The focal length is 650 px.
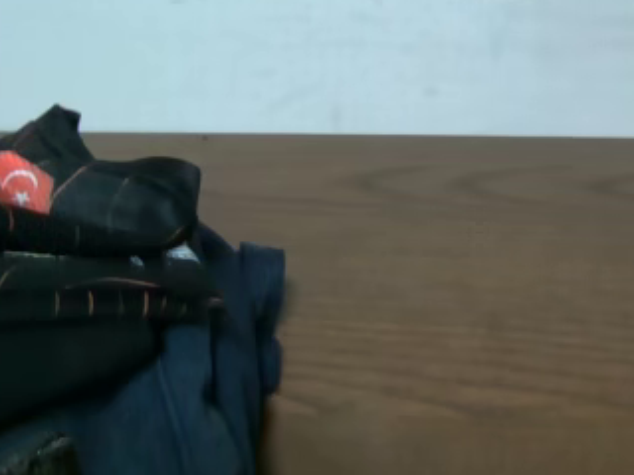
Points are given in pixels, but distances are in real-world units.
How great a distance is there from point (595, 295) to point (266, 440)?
21.8 cm

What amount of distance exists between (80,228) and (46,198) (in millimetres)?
19

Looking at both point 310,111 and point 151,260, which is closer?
point 151,260

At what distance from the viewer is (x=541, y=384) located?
0.33m

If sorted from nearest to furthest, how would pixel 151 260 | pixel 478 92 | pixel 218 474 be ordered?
pixel 218 474
pixel 151 260
pixel 478 92

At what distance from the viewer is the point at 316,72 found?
1.911ft

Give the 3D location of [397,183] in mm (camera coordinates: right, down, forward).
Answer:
(67, -45, 523)

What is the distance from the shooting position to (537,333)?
0.36 meters

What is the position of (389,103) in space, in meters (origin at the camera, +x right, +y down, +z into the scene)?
(0.068, -0.123, 0.588)

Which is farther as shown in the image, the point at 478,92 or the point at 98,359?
the point at 478,92

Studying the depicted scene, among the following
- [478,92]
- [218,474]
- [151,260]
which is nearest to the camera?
[218,474]

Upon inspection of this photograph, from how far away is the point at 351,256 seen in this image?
0.44 metres

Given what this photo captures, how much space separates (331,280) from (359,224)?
70 mm

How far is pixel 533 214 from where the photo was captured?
46.9cm

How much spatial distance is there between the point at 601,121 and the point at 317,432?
0.42 m

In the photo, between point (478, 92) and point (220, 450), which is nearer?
point (220, 450)

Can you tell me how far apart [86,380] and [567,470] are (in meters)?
0.21

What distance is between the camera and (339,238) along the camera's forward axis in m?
0.46

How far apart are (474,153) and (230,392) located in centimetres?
37.3

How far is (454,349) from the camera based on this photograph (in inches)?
13.94

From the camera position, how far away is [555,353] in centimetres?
34.5

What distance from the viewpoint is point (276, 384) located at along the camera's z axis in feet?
1.11

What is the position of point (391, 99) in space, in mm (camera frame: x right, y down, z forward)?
(69, -126, 586)
